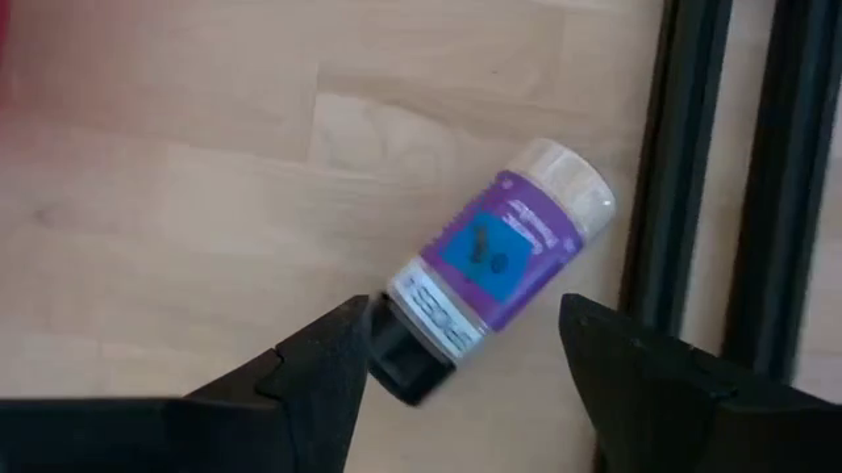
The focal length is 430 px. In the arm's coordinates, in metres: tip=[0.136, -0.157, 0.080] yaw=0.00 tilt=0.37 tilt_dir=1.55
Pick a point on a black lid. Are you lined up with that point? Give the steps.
Black lid: pixel (404, 367)
Where the gripper would land: (449, 290)
Gap right in the picture ≈ -0.017 m
Gap up in the picture ≈ -0.029 m
Picture right, in the arm's axes = (cos(yaw), sin(yaw)) = (cos(0.00), sin(0.00)) = (1.000, 0.000)
Picture up, in the arm's axes = (-sin(yaw), cos(yaw)) = (0.000, 1.000)
Move = gap right * picture right + gap up * picture up = -0.017 * (1.000, 0.000) + (-0.029) * (0.000, 1.000) = (-0.017, -0.029) m
Goal = tip + move = (0.136, -0.157) + (-0.017, -0.029) = (0.119, -0.186) m
Distance to move = sqrt((-0.017)^2 + (-0.029)^2) = 0.034 m
Lined up (within 0.02 m)? 0.034 >= 0.02, so no
